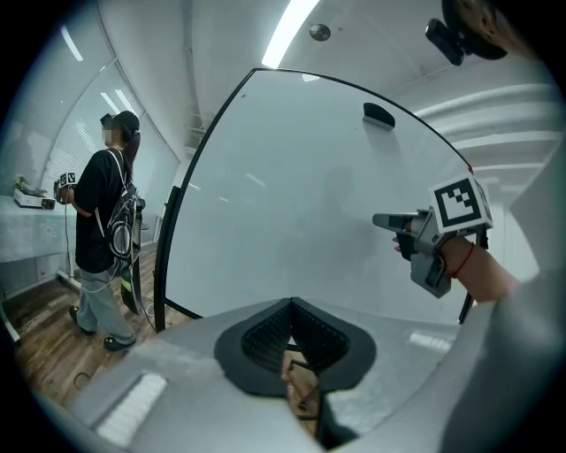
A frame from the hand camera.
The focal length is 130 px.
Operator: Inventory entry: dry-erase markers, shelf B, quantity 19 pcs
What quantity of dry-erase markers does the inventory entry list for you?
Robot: The entry lists 19 pcs of dry-erase markers.
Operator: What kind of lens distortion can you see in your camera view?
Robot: Wide-angle fisheye distortion
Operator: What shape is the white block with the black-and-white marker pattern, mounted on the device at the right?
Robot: A cube
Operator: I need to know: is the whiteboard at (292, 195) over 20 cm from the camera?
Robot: Yep
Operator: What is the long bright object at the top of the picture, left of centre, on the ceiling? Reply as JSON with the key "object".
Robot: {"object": "ceiling light"}
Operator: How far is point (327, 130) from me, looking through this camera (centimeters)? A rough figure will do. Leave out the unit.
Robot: 31
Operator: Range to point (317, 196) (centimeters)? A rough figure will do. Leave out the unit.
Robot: 30
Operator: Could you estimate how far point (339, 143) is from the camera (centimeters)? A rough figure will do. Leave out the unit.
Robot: 31
